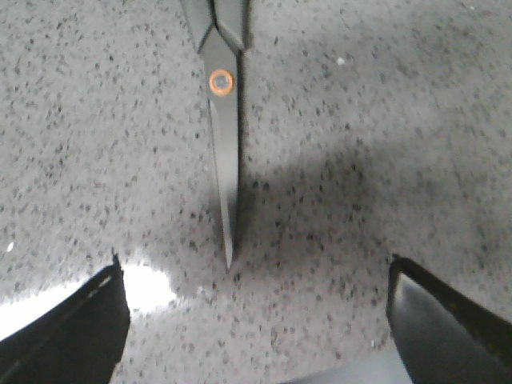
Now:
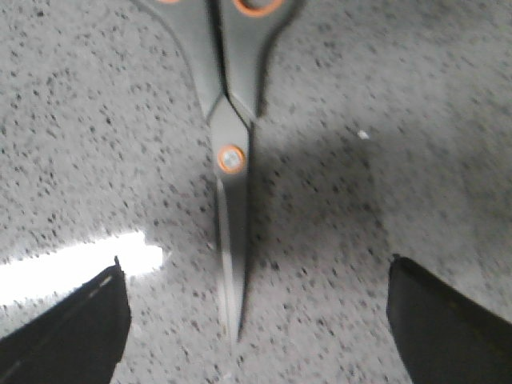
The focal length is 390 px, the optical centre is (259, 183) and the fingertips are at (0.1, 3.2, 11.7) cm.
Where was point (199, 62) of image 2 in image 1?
out of view
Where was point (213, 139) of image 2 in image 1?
[205, 66]
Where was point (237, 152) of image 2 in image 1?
[227, 75]
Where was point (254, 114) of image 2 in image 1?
[242, 42]
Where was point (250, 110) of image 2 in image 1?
[237, 37]
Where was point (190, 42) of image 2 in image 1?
out of view
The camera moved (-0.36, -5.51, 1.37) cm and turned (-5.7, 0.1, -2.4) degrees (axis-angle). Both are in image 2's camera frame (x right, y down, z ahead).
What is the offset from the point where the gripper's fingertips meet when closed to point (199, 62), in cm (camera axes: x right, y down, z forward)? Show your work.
Match in image 1: out of view, so can't triangulate
Depth by eye ~ 15.8 cm
Right of the camera = (x - centre x) * depth / focal length = (199 - 259) * 15.8 / 390 = -2.4 cm
Down from the camera = (y - centre y) * depth / focal length = (62 - 183) * 15.8 / 390 = -4.9 cm
From the fingertips = (right, down, depth) - fingertips = (-2.4, -4.9, 15.8) - (0.1, 3.2, 11.7) = (-2.5, -8.1, 4.1) cm
Between the fingers? no
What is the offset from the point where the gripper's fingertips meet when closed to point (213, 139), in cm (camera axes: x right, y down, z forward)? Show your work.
Match in image 1: (205, 66)
Lens distortion: small
With the camera's turn undone = (205, 66) rotated by (5.7, -0.1, 2.4) degrees = (208, 20)
Disparity in y = 20 - 139 = -119 px
Pixels from centre = 20 - 183 = -163 px
Depth = (focal length * move down - pixels from centre * move ahead) / disparity = (390 * (-5.51) - (-163) * 1.37) / (-119) = (-2148.9 - (-223.31)) / (-119) = -1925.59 / (-119) = 16.2 cm
Right of the camera = (x - centre x) * depth / focal length = (213 - 259) * 16.2 / 390 = -1.9 cm
Down from the camera = (y - centre y) * depth / focal length = (139 - 183) * 16.2 / 390 = -1.8 cm
From the fingertips = (right, down, depth) - fingertips = (-1.9, -1.8, 16.2) - (0.1, 3.2, 11.7) = (-2.0, -5.0, 4.5) cm
Between the fingers? no
